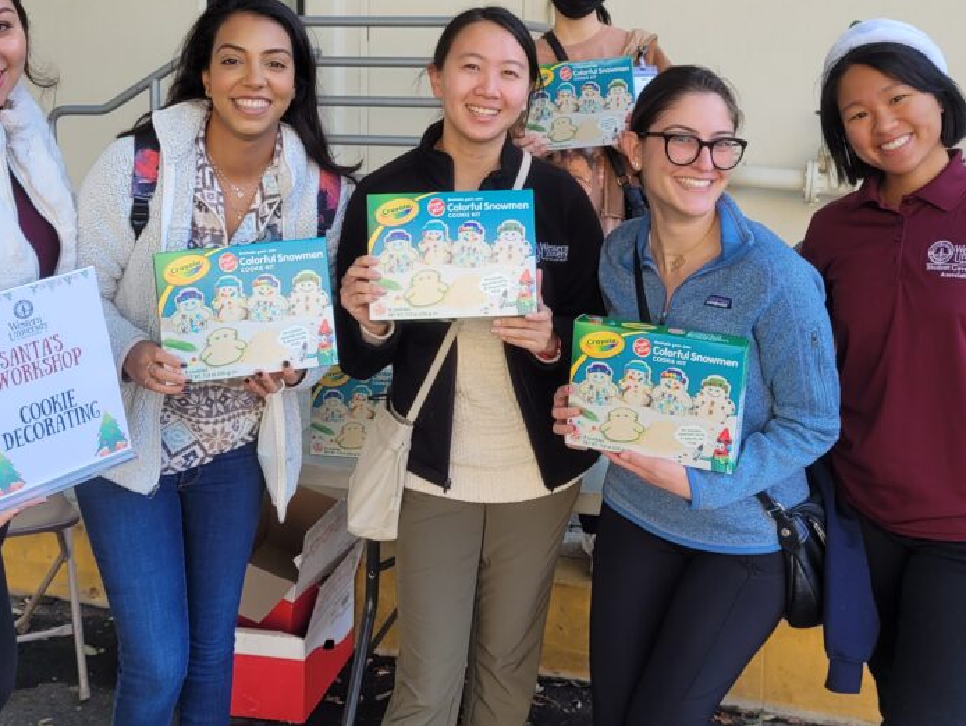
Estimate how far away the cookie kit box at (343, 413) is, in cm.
293.9
